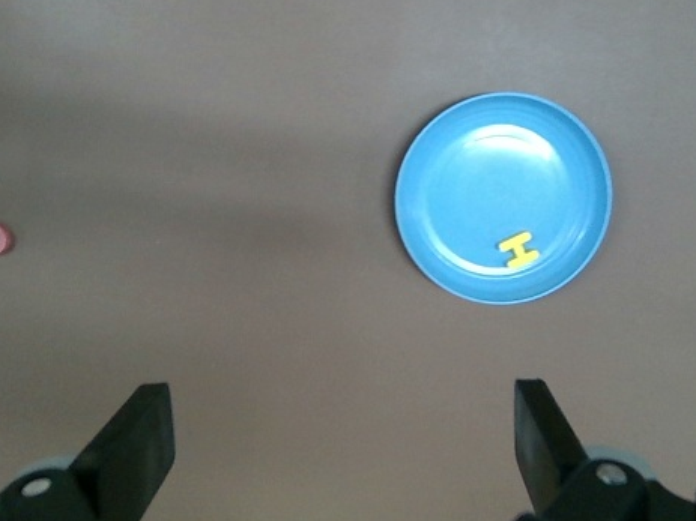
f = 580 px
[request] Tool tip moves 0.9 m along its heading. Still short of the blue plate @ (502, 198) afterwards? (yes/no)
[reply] No.
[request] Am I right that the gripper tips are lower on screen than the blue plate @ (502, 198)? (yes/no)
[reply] Yes.
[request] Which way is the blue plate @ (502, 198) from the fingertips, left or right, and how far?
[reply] Right by 5.0 in.
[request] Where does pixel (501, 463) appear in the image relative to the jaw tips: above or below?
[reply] Below.
